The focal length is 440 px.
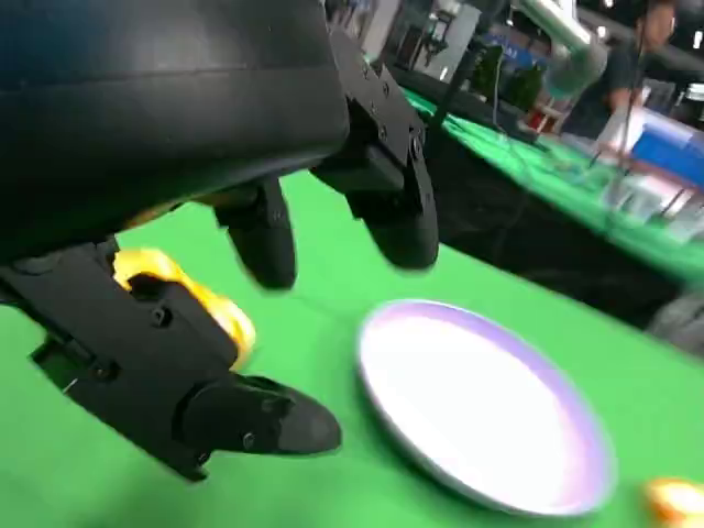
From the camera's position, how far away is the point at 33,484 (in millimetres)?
182

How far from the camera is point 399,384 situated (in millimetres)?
320

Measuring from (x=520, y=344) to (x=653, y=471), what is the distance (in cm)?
14.2

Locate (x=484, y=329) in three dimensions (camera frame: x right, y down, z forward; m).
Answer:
(0.122, 0.062, 0.417)

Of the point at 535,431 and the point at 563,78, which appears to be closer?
the point at 535,431

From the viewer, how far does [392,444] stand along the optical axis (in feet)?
0.897

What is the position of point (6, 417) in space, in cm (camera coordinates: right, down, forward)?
(-16.4, 7.1, 20.0)

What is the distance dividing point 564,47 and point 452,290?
1355 millimetres

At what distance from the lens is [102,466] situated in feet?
0.649

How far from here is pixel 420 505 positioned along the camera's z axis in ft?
0.801

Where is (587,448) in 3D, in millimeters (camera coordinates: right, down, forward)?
(170, 135, 317)

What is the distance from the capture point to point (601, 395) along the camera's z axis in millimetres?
423

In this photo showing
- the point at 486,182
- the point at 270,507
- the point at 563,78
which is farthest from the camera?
the point at 563,78

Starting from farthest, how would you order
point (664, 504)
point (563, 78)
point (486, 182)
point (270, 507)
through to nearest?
point (563, 78) > point (486, 182) > point (664, 504) > point (270, 507)

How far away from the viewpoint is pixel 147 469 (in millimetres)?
204

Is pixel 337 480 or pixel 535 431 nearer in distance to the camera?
pixel 337 480

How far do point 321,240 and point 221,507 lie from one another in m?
0.307

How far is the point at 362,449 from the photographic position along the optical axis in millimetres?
261

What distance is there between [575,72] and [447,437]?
159.8 centimetres

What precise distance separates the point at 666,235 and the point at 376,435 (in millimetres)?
952

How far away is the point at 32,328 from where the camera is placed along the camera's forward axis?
245mm

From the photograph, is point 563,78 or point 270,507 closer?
point 270,507

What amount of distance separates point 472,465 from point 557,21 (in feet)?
5.031
